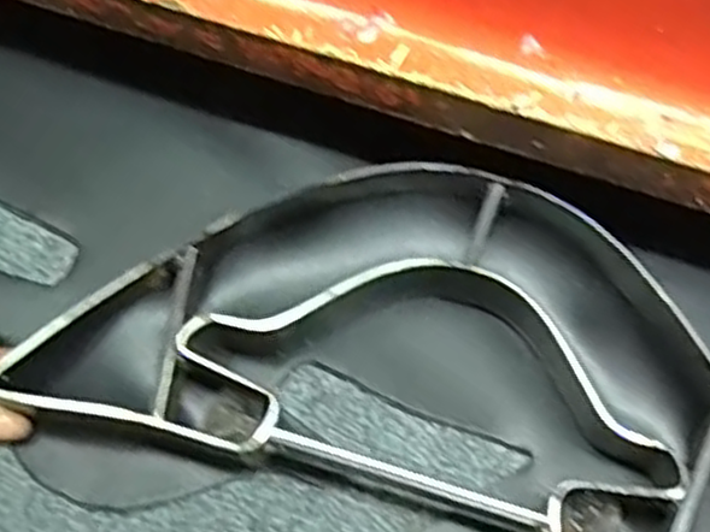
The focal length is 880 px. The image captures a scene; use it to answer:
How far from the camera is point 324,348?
0.327 metres

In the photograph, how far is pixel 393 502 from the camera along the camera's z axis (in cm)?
30.2

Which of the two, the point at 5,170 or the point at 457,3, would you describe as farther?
the point at 5,170

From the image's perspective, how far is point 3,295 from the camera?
340 mm

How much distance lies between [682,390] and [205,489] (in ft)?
0.557

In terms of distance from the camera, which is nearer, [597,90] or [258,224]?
[597,90]

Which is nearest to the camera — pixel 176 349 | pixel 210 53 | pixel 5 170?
pixel 176 349

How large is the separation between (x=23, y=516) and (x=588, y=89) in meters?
0.236

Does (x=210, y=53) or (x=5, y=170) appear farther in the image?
(x=5, y=170)

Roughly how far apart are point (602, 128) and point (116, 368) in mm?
186

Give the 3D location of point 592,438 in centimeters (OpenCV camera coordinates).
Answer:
(8.3, 6.1, 30.4)

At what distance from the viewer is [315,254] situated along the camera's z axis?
330 millimetres

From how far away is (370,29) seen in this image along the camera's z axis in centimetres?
29.8

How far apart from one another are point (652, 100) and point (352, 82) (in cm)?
10.0

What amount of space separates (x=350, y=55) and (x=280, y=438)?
0.418 ft

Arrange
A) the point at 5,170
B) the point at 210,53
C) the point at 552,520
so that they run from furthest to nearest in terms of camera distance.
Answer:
the point at 5,170
the point at 210,53
the point at 552,520

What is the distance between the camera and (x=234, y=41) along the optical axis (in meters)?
0.310

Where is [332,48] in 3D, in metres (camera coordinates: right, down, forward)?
(-0.007, -0.072, 0.296)

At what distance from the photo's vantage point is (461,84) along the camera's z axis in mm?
287

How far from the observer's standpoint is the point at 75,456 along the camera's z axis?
1.026 ft

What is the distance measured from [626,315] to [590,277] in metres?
0.019

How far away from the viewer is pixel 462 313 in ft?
1.058

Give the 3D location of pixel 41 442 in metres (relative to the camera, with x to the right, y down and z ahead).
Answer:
(-0.108, 0.061, 0.315)
